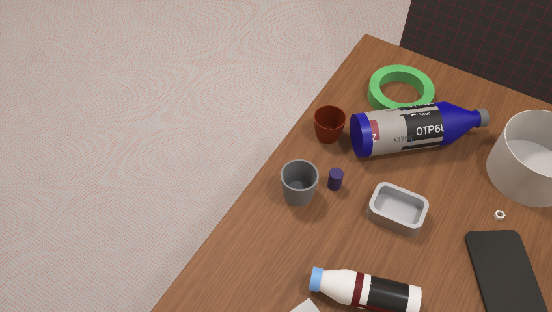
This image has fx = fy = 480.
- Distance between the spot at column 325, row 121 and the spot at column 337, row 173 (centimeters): 12.1
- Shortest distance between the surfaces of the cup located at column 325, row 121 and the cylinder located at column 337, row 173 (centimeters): 6.2
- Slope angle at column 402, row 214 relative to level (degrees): 0
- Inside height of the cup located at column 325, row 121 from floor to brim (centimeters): 4.3
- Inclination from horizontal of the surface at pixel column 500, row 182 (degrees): 89
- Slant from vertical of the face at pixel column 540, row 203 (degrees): 1
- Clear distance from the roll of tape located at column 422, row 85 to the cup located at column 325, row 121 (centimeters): 7.7
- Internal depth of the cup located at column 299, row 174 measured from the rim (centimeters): 4.6
